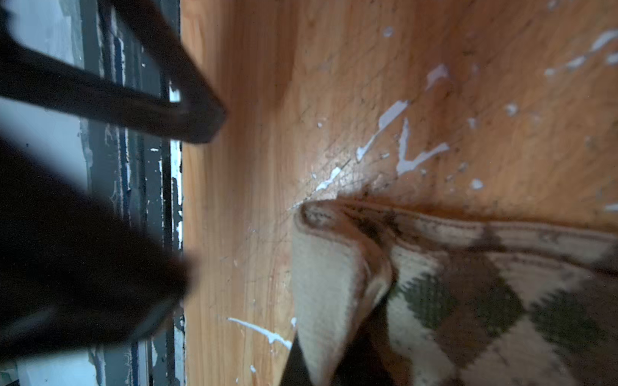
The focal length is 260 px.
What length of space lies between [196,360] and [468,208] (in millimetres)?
169

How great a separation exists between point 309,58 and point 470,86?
55 millimetres

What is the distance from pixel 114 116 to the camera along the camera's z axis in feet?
0.269

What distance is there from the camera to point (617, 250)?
5.3 centimetres

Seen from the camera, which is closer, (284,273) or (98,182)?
(284,273)

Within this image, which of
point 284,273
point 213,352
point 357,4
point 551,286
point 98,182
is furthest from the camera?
point 98,182

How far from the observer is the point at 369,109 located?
84mm

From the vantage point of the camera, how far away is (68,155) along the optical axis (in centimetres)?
23.7

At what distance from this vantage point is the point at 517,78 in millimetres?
62

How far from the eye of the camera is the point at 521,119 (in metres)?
0.063

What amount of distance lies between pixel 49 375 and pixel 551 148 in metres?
0.554

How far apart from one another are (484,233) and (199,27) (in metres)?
0.144

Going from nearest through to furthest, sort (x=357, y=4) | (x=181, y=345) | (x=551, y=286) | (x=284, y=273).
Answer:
(x=551, y=286) → (x=357, y=4) → (x=284, y=273) → (x=181, y=345)

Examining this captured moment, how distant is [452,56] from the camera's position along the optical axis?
2.72 inches

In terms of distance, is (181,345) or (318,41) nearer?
(318,41)

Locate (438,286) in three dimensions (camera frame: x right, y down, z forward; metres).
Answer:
(0.034, 0.023, 0.066)

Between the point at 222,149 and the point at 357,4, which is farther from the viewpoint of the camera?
the point at 222,149

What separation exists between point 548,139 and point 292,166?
80 millimetres

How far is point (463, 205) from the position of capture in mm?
72

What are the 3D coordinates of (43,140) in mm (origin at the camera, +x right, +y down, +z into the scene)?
(-271, -50, 271)

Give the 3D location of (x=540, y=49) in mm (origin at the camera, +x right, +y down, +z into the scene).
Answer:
(57, -33, 59)

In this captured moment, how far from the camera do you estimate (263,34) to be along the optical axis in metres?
0.104
